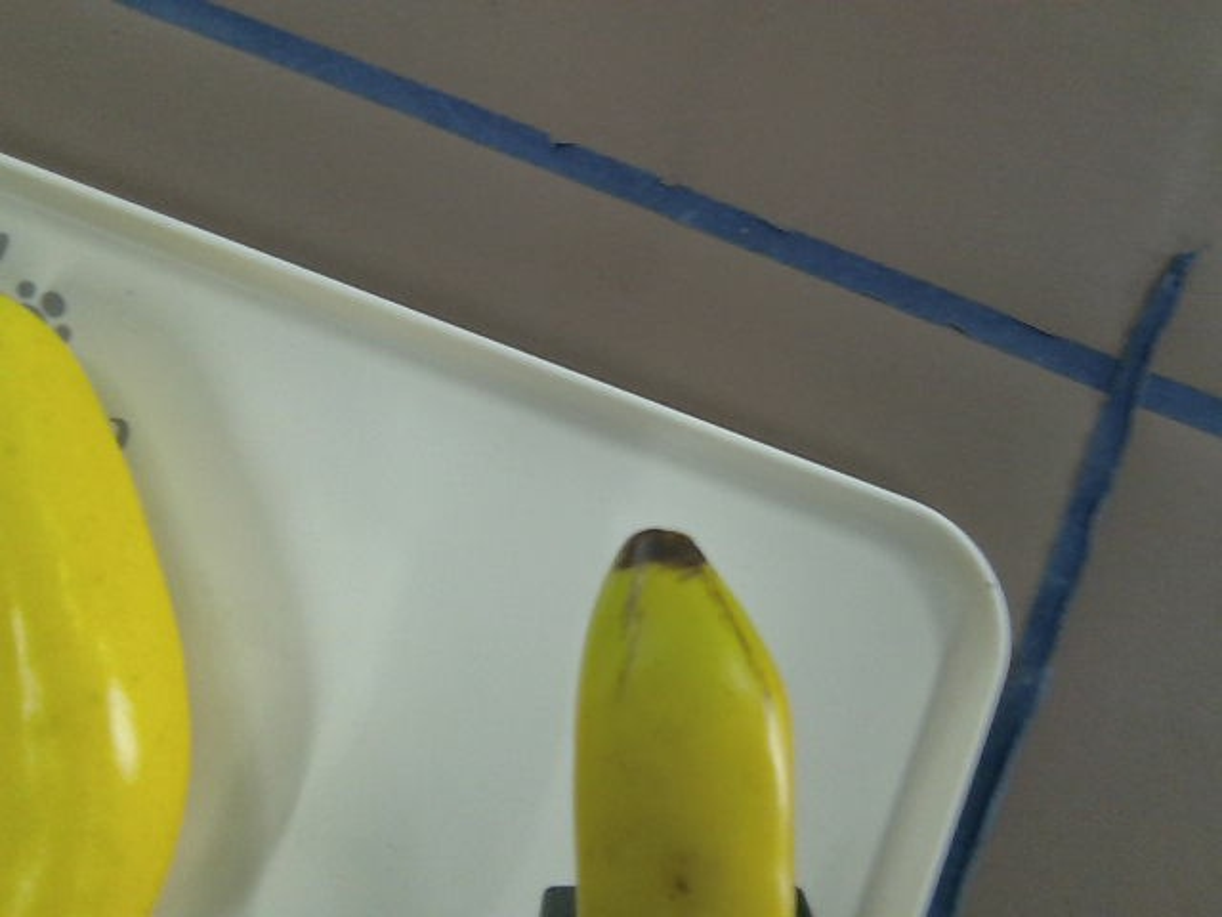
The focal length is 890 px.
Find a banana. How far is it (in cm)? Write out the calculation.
Location: (684, 730)
Opposite edges: (577, 723), (789, 723)
Apparent size = 789 - 577 = 212 px
Actual size: about 3.2 cm
Depth = focal length * actual size / apparent size = 890 * 3.2 / 212 = 13.4 cm
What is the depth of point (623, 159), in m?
0.244
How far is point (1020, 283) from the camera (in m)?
0.239
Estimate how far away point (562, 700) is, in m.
0.232
